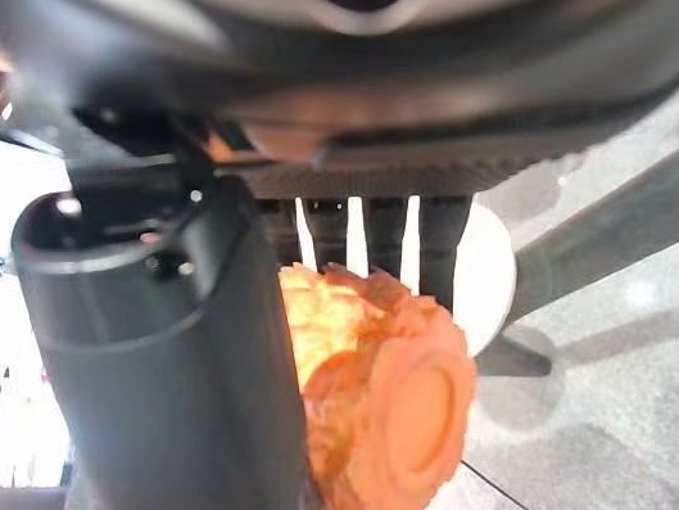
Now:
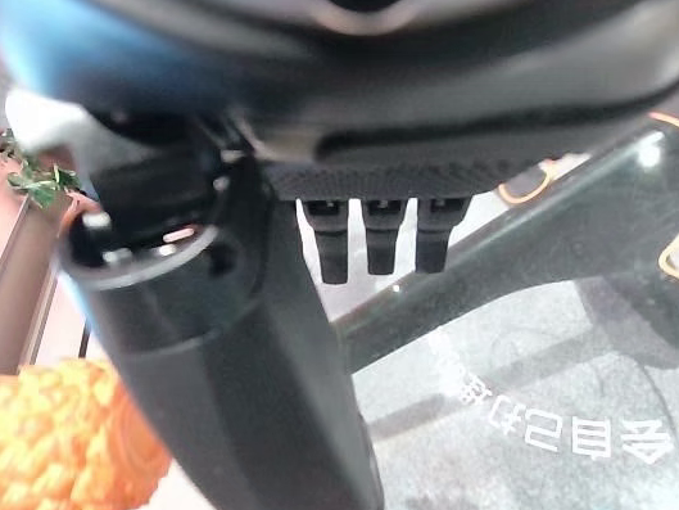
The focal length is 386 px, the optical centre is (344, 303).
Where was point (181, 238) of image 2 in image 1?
moved
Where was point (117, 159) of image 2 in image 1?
moved
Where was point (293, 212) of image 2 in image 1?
on the gripper
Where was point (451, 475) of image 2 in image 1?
out of view
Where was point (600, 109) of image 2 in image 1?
on the gripper
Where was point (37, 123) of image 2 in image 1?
moved
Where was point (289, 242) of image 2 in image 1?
on the gripper
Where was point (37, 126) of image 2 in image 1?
moved
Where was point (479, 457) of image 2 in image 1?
out of view
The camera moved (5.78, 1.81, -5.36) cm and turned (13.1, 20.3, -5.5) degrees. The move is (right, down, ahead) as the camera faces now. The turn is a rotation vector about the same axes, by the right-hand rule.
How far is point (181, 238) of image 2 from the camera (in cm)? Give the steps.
Match in image 1: it moved, so can't triangulate
Estimated depth: about 4.8 cm
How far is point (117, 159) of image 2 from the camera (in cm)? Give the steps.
Match in image 1: it moved, so can't triangulate
Estimated depth: about 4.8 cm
